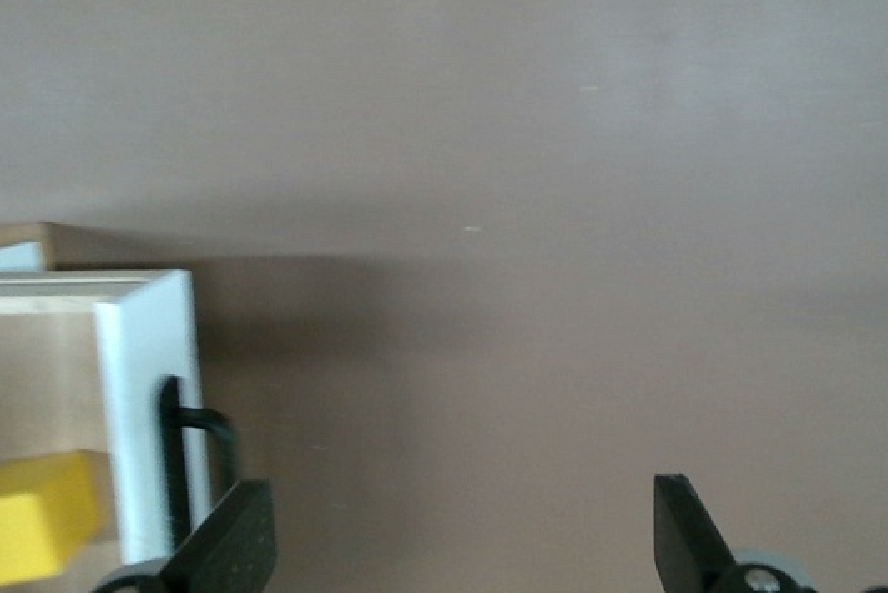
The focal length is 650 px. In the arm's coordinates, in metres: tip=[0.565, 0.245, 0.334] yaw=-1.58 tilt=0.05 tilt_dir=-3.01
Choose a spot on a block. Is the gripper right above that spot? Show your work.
Block: at (32, 508)
Going straight down, the gripper lands at: (485, 255)
Offset right in the image ≈ -0.254 m
Offset up in the image ≈ -0.115 m
Image right, in the arm's axes = (cos(yaw), sin(yaw)) = (cos(-1.58), sin(-1.58)) = (-0.009, -1.000)
Image up, in the arm's axes = (-sin(yaw), cos(yaw)) = (1.000, -0.009)
Move = offset right × image right + offset up × image up = -0.254 × (-0.009, -1.000) + (-0.115) × (1.000, -0.009) = (-0.113, 0.255) m
Goal = tip + move = (0.565, 0.245) + (-0.113, 0.255) = (0.452, 0.500) m
Length of the move = √((-0.113)² + 0.255²) = 0.279 m
Lined up (within 0.02 m)? 0.279 ≥ 0.02, so no
